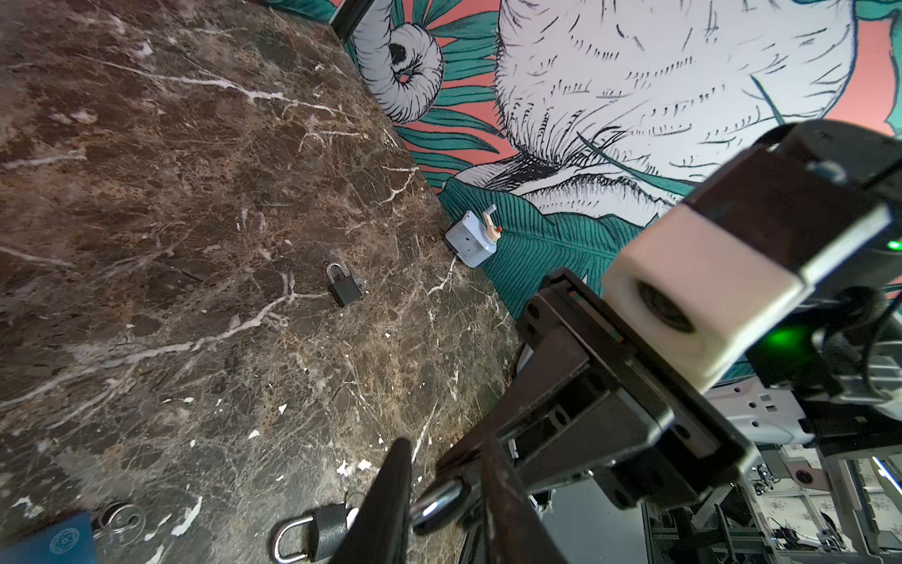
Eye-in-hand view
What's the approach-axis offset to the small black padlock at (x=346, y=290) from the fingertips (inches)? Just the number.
10.4

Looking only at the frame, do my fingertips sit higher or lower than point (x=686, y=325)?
Lower.

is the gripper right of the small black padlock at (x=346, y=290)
Yes.

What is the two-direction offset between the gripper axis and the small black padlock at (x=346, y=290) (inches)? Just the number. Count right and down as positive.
-4.3, 3.9

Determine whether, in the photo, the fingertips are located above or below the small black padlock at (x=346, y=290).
Below.

